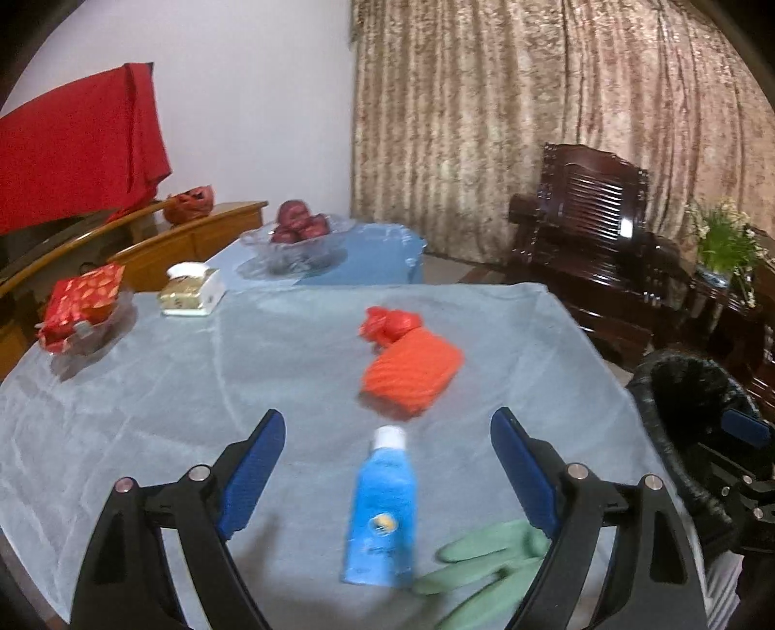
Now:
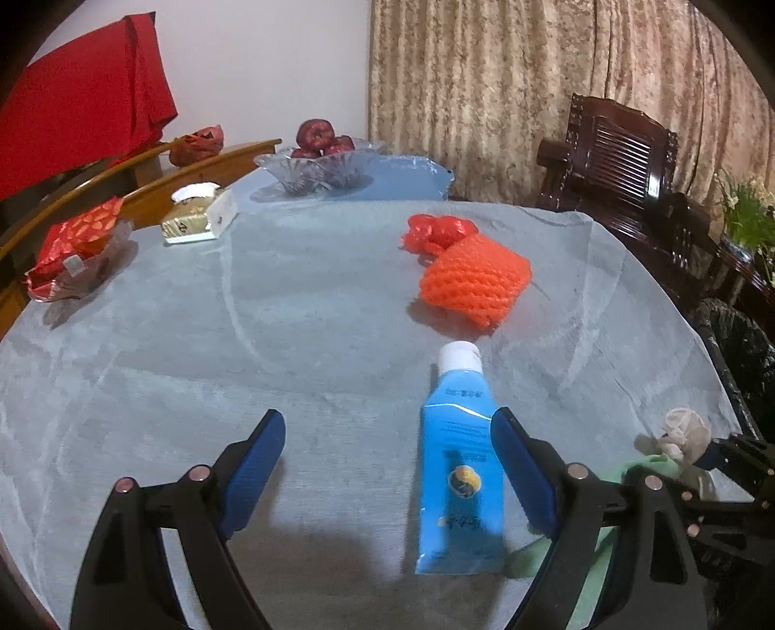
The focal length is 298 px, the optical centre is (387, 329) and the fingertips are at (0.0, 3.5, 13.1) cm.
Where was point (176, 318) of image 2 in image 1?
[177, 391]
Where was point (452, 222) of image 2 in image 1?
[400, 316]
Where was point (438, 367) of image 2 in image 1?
[372, 444]
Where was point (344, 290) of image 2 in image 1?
[311, 375]
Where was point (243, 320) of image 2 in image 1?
[232, 399]
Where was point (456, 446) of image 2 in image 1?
[380, 500]
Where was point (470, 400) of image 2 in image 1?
[392, 469]
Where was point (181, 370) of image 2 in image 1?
[185, 437]
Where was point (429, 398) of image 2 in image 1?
[363, 467]
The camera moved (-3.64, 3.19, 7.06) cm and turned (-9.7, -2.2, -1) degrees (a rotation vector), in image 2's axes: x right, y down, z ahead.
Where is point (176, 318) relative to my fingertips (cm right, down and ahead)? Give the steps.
Same point in image 1: (177, 391)
Lens distortion: too large to triangulate
Depth by eye ≈ 24.4 cm
Right of the camera ≈ -21.3 cm
Down from the camera ≈ -1.2 cm
Offset = (right, down, depth) - fingertips = (-21.3, -1.2, 24.4) - (0.0, 3.5, 13.1) = (-21.3, -4.7, 11.3) cm
Is that point where the fingertips would close? no
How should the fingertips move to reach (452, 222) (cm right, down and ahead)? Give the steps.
Same point in image 1: (400, 316)
Lens distortion: too large to triangulate
Depth by eye ≈ 28.5 cm
Right of the camera ≈ 6.6 cm
Down from the camera ≈ -10.9 cm
Offset = (right, down, depth) - fingertips = (6.6, -10.9, 28.5) - (0.0, 3.5, 13.1) = (6.6, -14.4, 15.4) cm
Is that point where the fingertips would close? no
